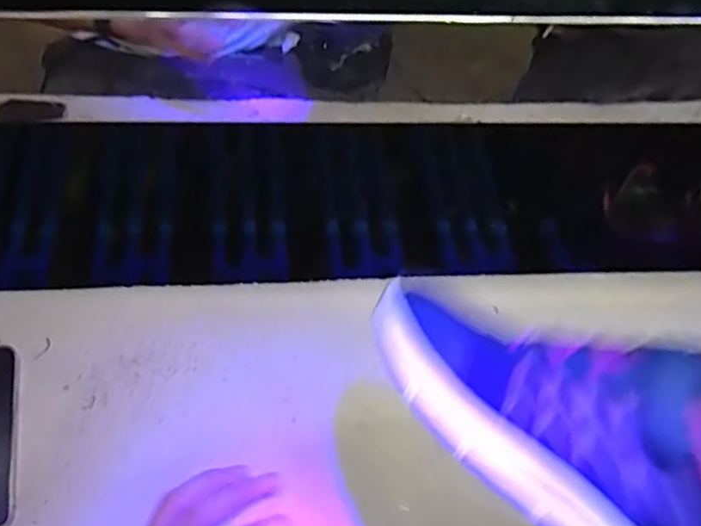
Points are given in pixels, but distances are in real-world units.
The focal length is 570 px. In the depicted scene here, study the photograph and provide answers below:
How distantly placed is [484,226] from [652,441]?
509 mm

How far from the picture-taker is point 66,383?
48.9 cm

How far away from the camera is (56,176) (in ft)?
2.15

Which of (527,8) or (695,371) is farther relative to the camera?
(527,8)

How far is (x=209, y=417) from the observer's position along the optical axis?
0.51m

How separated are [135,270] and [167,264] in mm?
39

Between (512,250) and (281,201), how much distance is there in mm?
287

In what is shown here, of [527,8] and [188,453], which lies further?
[188,453]

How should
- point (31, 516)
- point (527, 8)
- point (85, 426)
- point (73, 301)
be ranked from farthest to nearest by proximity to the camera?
point (73, 301) → point (85, 426) → point (31, 516) → point (527, 8)

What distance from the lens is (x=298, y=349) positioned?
0.56 metres

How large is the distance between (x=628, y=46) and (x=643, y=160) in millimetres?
192

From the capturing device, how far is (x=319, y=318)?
0.58 metres

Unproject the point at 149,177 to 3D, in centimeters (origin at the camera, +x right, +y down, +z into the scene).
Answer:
(-25.6, -10.8, 69.9)

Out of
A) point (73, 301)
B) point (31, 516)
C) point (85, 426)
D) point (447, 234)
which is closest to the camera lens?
point (31, 516)

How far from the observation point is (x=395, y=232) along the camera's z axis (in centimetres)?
73.6

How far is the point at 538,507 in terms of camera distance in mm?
274

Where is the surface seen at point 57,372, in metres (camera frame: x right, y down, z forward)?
(-0.274, 0.102, 0.493)

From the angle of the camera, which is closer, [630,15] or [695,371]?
[695,371]

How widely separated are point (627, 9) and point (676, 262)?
1.346ft

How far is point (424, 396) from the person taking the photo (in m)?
0.30

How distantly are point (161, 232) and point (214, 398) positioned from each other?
24.2 cm

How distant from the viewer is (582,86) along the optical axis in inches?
33.28

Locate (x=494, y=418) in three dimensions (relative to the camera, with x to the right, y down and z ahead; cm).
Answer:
(6.6, 7.5, 28.9)
